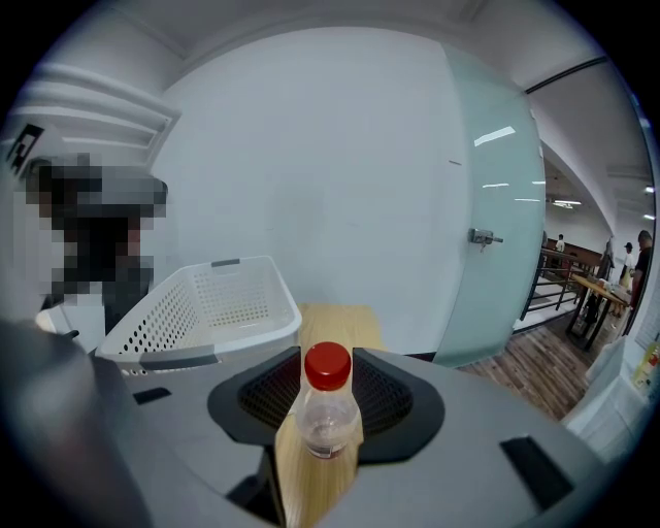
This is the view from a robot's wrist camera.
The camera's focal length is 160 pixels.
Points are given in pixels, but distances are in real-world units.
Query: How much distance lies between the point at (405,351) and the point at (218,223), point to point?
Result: Roughly 63.1 in
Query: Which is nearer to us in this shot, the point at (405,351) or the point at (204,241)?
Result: The point at (204,241)
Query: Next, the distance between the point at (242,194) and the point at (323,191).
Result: Roughly 18.6 in
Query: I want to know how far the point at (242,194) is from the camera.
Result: Roughly 31.3 in
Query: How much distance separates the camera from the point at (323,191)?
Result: Roughly 30.2 in
